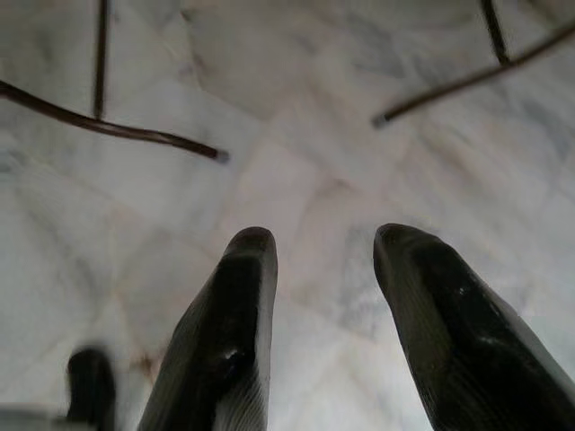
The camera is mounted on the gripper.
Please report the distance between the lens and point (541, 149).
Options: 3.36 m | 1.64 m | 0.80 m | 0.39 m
0.80 m
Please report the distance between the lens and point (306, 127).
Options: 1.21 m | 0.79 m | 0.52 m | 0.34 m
0.79 m
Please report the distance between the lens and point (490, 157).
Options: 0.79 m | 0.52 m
0.79 m
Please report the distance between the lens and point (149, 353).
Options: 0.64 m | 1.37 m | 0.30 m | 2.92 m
0.64 m
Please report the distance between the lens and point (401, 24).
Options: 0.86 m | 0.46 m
0.86 m
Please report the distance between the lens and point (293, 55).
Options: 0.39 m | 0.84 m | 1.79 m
0.84 m
